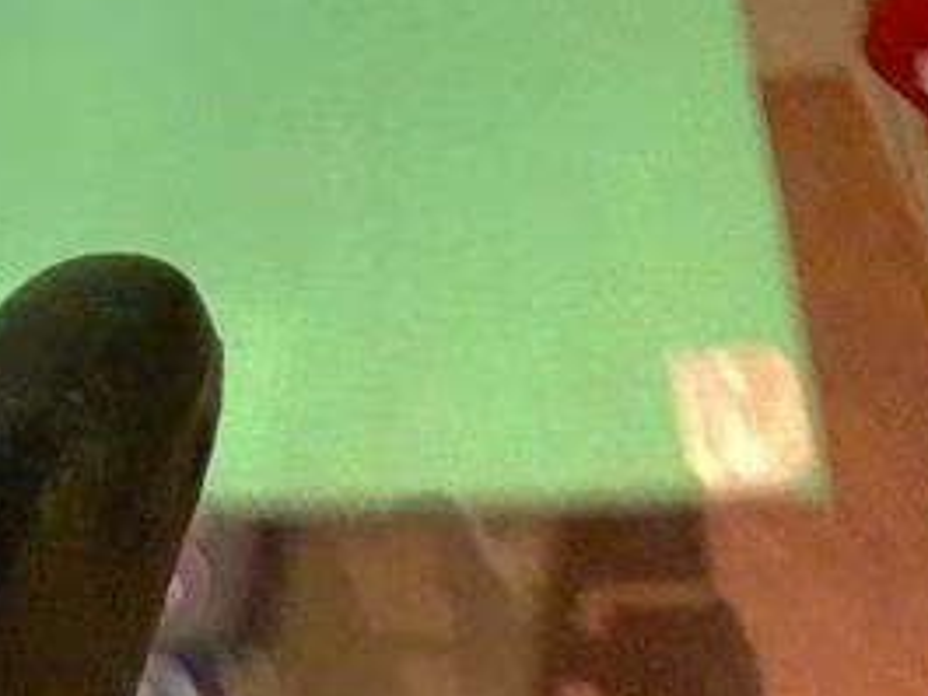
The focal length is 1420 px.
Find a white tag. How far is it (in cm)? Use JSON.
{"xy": [737, 400], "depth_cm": 27.4}
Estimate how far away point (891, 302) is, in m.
0.914
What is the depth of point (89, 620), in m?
0.076
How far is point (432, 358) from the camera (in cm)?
27.7
